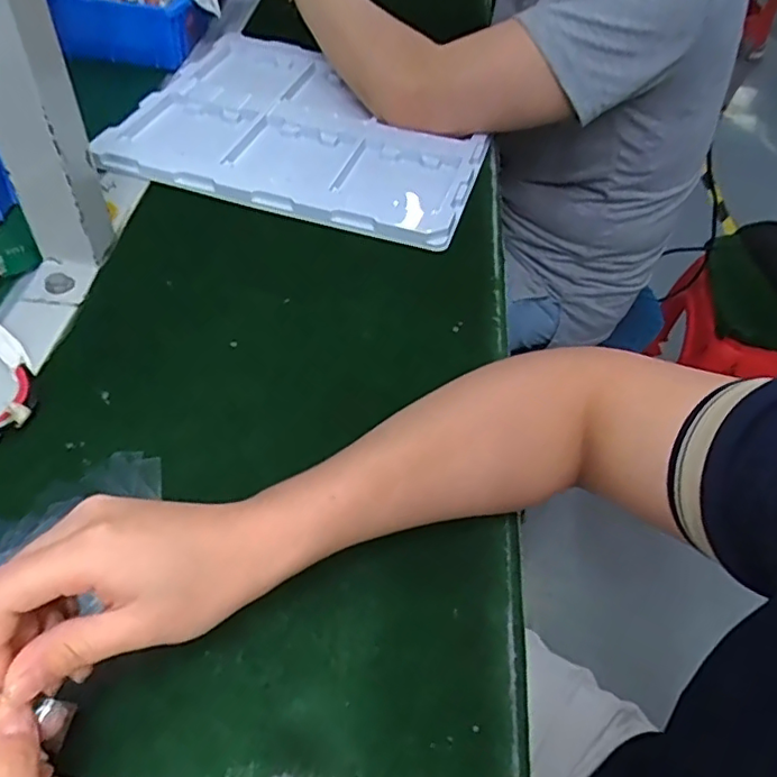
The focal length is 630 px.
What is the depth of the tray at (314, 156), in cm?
60.1
